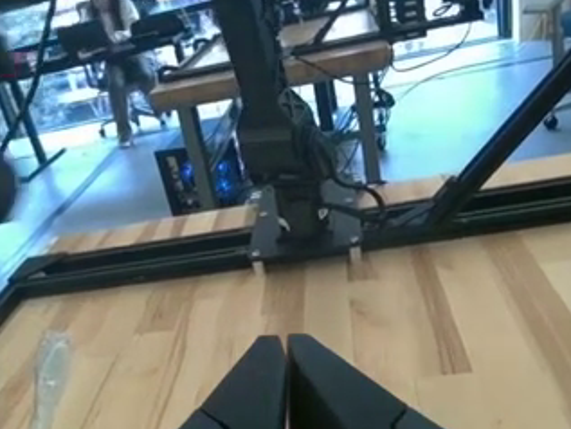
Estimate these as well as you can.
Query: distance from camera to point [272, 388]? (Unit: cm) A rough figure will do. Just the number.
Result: 8
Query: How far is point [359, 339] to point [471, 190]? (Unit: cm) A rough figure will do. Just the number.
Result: 21
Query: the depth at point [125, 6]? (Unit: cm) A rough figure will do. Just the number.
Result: 376
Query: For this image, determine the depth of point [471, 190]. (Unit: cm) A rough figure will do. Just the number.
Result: 62
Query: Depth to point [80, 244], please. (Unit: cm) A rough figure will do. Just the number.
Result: 82
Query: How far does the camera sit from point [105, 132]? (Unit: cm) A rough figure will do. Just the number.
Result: 438
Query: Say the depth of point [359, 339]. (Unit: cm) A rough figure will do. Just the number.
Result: 51
